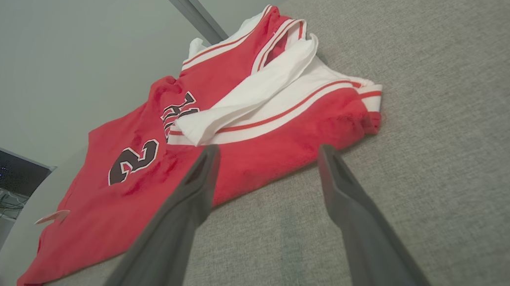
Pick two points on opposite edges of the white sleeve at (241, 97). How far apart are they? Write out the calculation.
True size: about 12.3 cm
Opposite edges: (184, 135), (316, 49)
Size in pixels = sqrt((316 - 184)^2 + (135 - 49)^2) = 158 px
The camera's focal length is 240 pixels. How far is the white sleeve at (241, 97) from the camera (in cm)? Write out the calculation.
Depth = focal length * true size / size in pixels = 240 * 12.3 / 158 = 18.7 cm
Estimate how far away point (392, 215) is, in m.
0.119
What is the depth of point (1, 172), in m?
1.623
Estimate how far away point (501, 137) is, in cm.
11.2
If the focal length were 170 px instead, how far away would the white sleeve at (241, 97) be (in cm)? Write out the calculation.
Depth = focal length * true size / size in pixels = 170 * 12.3 / 158 = 13.2 cm
